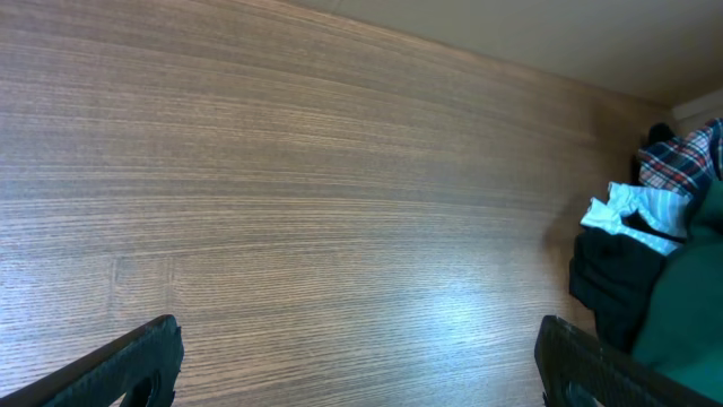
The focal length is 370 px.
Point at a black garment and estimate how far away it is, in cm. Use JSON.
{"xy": [616, 266], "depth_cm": 42.8}
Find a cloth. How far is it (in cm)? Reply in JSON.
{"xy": [681, 162], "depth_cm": 51.5}
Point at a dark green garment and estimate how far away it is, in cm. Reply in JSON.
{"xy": [679, 344], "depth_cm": 37.7}
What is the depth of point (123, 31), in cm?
31.6
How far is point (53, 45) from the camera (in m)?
0.29
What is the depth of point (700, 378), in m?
0.36
